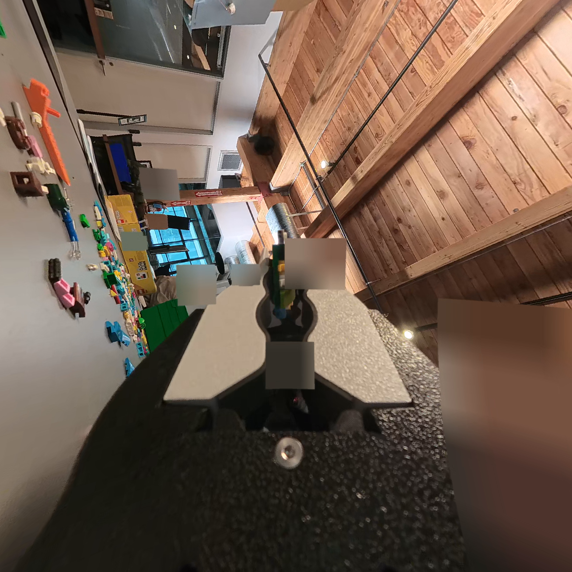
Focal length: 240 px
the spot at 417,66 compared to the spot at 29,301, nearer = the spot at 29,301
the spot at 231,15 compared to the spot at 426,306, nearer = the spot at 231,15
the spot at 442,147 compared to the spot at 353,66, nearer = the spot at 442,147
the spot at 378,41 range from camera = 2.59 m
